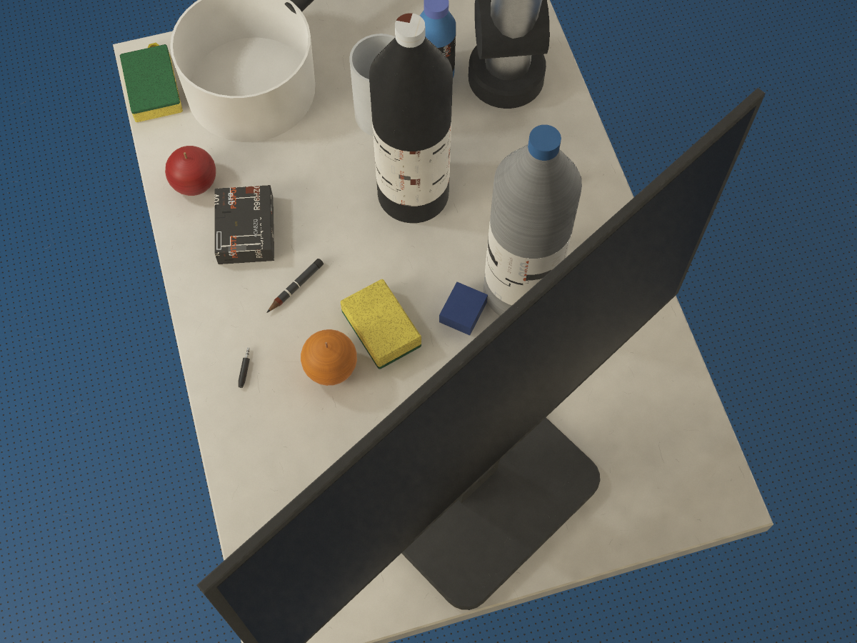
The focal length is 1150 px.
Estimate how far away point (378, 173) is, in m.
1.345
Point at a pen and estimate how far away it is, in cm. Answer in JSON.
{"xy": [296, 284], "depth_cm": 134.9}
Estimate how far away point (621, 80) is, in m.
2.351
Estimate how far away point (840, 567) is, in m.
1.922
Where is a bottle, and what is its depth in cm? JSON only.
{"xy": [411, 123], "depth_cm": 120.9}
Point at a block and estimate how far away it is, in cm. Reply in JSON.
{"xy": [463, 308], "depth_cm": 132.5}
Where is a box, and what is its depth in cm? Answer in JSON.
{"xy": [243, 224], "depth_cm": 136.2}
